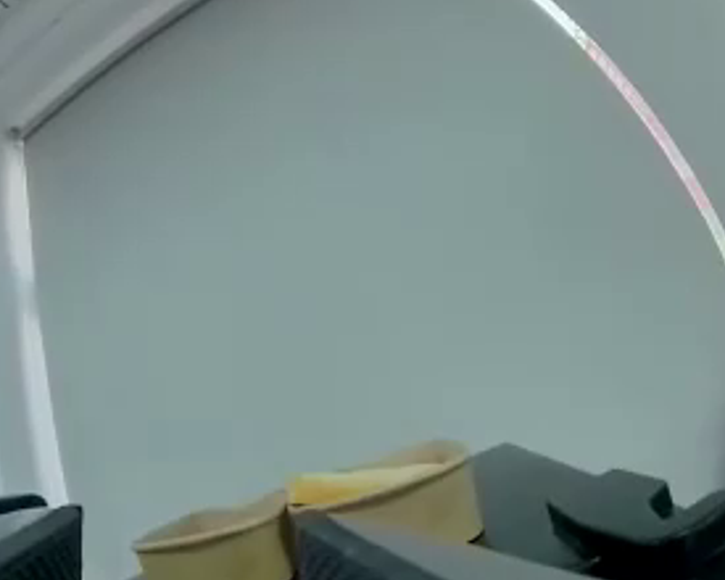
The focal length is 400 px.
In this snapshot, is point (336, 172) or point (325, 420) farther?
point (336, 172)

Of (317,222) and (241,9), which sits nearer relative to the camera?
(317,222)

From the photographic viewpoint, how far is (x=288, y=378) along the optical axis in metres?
0.83

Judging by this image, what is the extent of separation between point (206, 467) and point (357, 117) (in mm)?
896

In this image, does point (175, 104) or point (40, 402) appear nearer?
point (40, 402)

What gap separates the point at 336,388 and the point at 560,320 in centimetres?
46.7

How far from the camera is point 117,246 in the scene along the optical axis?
952 millimetres

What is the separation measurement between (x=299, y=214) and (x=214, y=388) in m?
0.44

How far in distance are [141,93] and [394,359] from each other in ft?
3.60

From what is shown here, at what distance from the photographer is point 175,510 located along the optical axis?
0.77 metres

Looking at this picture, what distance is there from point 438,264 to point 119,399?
81.8 cm

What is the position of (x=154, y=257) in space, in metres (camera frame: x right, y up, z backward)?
(-0.523, 0.095, -0.930)

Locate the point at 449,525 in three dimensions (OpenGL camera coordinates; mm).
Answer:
(53, -121, -203)

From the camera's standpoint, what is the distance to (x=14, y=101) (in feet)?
3.45

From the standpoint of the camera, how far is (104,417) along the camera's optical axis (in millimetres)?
836

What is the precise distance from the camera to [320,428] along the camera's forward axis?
2.640 ft

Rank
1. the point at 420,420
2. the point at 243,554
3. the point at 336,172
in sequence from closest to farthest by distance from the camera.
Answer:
the point at 243,554
the point at 420,420
the point at 336,172

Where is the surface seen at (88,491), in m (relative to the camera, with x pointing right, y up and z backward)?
(-0.677, -0.541, -0.788)

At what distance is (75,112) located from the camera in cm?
110.6

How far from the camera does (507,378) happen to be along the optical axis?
813mm

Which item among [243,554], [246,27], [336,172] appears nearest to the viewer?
[243,554]

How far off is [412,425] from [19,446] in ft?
3.10

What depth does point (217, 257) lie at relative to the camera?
0.91m
